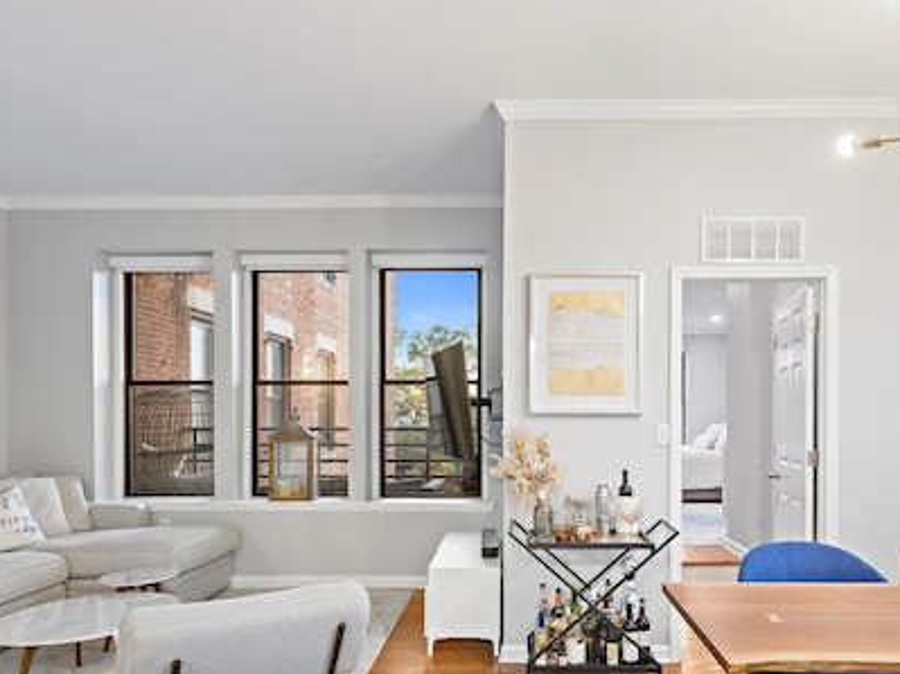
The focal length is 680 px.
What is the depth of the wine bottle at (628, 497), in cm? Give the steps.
Edges: (626, 468), (626, 535)
True span ≈ 34.0 cm
Span in the image = 535 - 468 = 67 px
Distance from the camera = focal length · true span / span in the image = 680 · 34.0 / 67 = 345.1 cm
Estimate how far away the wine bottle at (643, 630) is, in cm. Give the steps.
Edges: (639, 599), (645, 662)
True span ≈ 31.4 cm
Span in the image = √((645 - 639)² + (662 - 599)²) = 63 px
Distance from the camera = focal length · true span / span in the image = 680 · 31.4 / 63 = 338.9 cm
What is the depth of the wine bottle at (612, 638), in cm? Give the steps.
Edges: (612, 614), (613, 667)
True span ≈ 25.7 cm
Span in the image = √((613 - 612)² + (667 - 614)²) = 53 px
Distance from the camera = focal length · true span / span in the image = 680 · 25.7 / 53 = 329.7 cm
